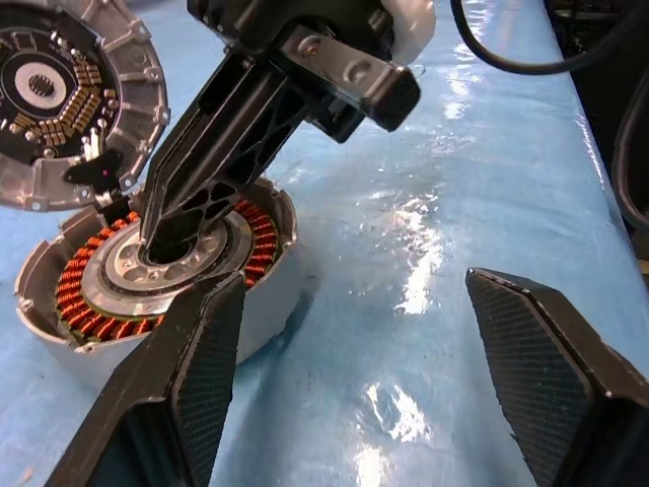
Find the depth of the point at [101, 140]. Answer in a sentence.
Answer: It's about 14.9 centimetres away.
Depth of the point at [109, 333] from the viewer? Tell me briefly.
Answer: About 11.8 centimetres.
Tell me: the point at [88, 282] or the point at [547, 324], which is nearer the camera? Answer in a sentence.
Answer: That would be the point at [547, 324].
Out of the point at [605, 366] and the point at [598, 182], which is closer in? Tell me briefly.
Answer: Looks like the point at [605, 366].
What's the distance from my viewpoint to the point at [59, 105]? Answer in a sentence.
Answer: The depth is 13.7 centimetres.
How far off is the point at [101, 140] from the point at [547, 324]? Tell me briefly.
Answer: Around 15.7 centimetres, point to point.
